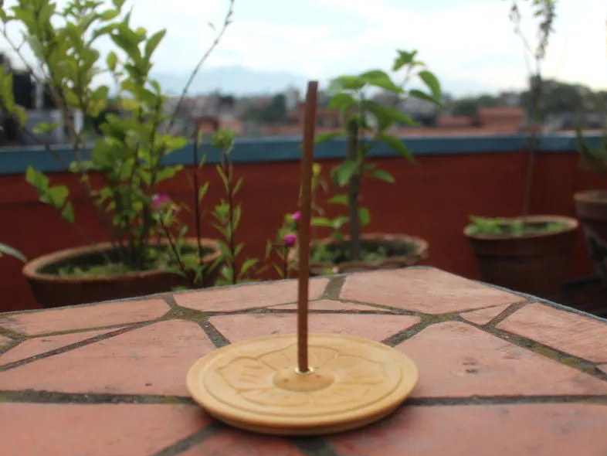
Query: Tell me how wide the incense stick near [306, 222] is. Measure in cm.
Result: 0.4cm.
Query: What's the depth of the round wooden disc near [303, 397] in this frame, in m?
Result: 0.409m.
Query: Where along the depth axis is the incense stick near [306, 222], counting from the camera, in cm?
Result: 40.7cm.
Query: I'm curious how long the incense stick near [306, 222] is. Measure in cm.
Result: 12.6cm.
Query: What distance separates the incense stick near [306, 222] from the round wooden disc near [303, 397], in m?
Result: 0.077m.
